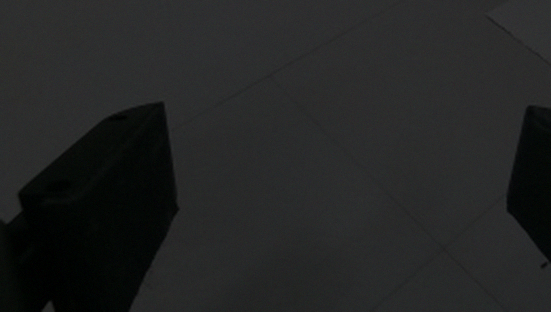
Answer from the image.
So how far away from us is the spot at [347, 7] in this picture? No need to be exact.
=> Judging by eye, the spot at [347, 7] is 20 cm from the camera.
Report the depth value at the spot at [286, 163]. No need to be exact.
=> The distance between the lens and the spot at [286, 163] is 16 cm.
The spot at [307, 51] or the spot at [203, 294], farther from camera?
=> Measured from the camera, the farther of the spot at [307, 51] and the spot at [203, 294] is the spot at [307, 51].
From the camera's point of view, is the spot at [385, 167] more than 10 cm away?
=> Yes.
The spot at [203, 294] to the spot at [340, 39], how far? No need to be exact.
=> A string stretched from the spot at [203, 294] to the spot at [340, 39] would measure 12 cm.
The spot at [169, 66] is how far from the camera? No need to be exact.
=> The distance from the camera to the spot at [169, 66] is 19 cm.
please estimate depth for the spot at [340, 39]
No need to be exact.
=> The distance between the lens and the spot at [340, 39] is 19 cm.
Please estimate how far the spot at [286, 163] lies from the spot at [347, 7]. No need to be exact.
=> The direct distance between the spot at [286, 163] and the spot at [347, 7] works out to 9 cm.
